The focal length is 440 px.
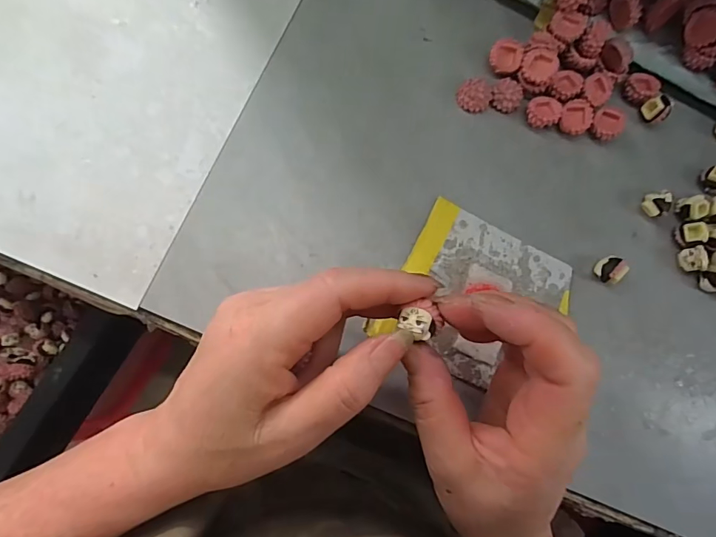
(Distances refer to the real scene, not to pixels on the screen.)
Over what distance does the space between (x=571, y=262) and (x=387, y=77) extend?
0.157m

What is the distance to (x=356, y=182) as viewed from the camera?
10.09 inches

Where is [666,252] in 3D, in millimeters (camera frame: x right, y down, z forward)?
(194, -10, 273)

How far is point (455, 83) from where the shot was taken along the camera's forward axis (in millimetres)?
276

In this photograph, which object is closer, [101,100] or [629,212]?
[101,100]

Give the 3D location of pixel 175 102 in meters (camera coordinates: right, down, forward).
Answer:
(-0.100, -0.090, 0.252)

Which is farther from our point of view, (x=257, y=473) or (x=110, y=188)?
(x=110, y=188)

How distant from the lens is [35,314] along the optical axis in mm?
453

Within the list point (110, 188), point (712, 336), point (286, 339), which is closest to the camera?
point (286, 339)

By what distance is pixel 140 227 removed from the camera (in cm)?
23.7

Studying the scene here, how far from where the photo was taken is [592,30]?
0.880 ft

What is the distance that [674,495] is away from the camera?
0.247 m

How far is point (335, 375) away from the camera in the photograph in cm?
17.1

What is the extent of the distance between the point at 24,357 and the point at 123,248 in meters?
0.314

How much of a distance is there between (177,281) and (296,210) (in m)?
0.074

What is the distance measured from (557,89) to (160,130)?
0.768ft

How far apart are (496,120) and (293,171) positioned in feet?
0.427

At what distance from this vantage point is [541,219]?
0.876 feet

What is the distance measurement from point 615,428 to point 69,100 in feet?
1.170

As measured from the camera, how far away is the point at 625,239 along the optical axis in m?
0.274

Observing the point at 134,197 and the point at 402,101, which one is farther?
the point at 402,101

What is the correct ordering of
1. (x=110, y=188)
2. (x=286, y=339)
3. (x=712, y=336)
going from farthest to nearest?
(x=712, y=336), (x=110, y=188), (x=286, y=339)

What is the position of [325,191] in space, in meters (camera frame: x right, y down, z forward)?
(-0.018, -0.043, 0.254)
